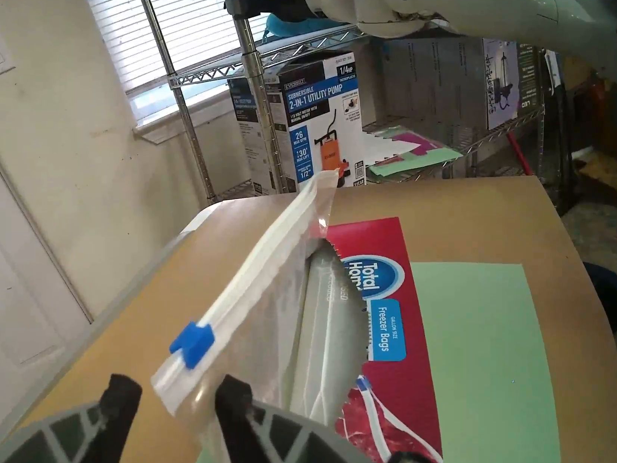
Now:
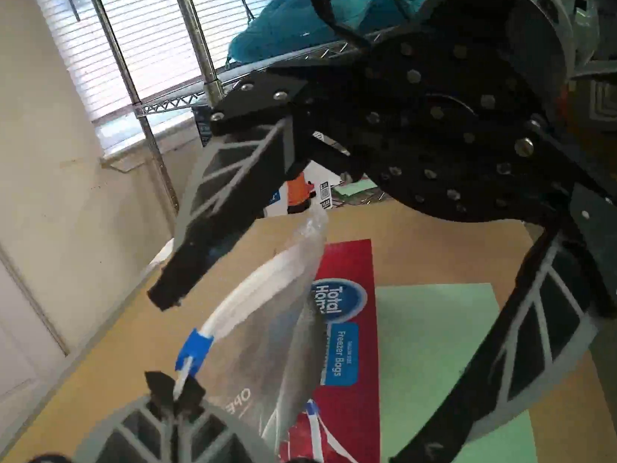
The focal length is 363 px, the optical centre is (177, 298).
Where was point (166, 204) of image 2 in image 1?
[197, 178]
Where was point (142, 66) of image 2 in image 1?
[179, 37]
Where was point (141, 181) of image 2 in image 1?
[172, 154]
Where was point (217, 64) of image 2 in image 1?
[255, 37]
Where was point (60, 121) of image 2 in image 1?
[94, 90]
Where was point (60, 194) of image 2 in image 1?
[91, 164]
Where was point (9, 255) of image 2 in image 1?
[39, 223]
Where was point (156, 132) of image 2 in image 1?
[189, 104]
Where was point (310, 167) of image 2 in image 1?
[346, 144]
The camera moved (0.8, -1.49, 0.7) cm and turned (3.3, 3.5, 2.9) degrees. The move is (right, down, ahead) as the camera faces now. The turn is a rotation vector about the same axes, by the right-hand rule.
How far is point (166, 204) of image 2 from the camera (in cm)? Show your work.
In image 1: (197, 178)
Lens distortion: small
With the camera's turn undone = (197, 178) rotated by (-3.3, -3.5, -2.9) degrees = (169, 201)
Parallax in x = 169 − 166 = 3 px, too small to triangulate
Depth ≈ 121.3 cm
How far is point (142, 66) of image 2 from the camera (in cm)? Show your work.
In image 1: (179, 37)
Lens distortion: too large to triangulate
Depth ≈ 109.4 cm
